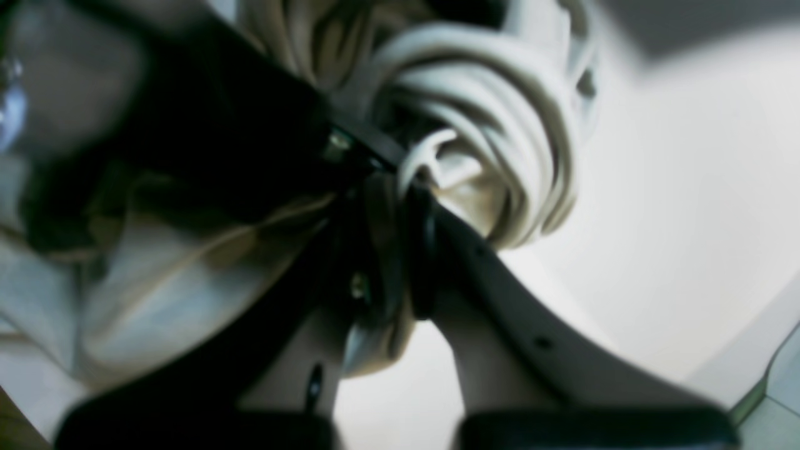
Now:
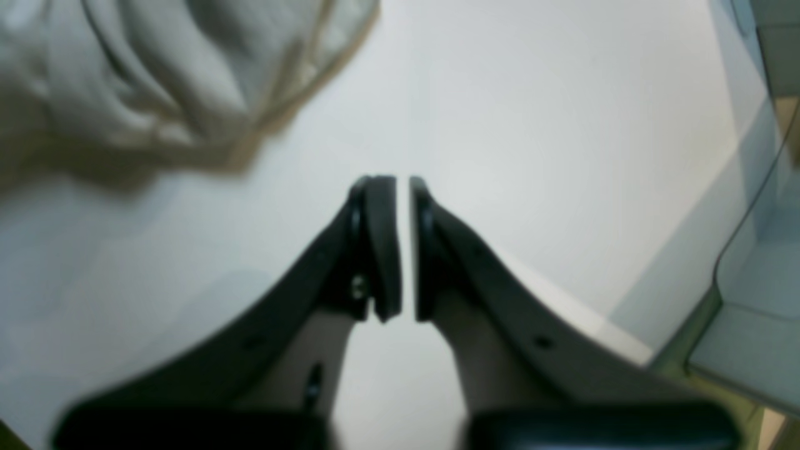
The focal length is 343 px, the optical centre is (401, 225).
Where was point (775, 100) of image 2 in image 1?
out of view
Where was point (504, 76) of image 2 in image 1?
[629, 125]
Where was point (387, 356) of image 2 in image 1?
[421, 400]
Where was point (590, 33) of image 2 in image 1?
[732, 97]
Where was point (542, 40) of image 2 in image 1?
[680, 93]
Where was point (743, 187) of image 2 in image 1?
out of view
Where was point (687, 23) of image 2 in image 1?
out of view
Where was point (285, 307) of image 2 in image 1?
on the gripper
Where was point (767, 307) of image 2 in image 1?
out of view
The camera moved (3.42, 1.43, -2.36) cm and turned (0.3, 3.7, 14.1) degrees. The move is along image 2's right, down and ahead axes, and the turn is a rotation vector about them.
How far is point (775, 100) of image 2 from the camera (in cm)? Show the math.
Same point in image 1: out of view, so can't triangulate
Depth ~ 42.8 cm
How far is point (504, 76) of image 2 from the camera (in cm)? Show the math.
Same point in image 1: (629, 125)
Lens distortion: small
Without the rotation = (629, 125) rotated by (-0.3, -3.7, -14.1) degrees = (569, 83)
Parallax in x = 569 - 504 = 65 px
Pixels from centre = 569 - 401 = 168 px
Depth = (focal length * move right - pixels from centre * move ahead) / parallax = (343 * 3.42 - 168 * (-2.36)) / 65 = (1173.06 - (-396.48)) / 65 = 1569.54 / 65 = 24.1 cm
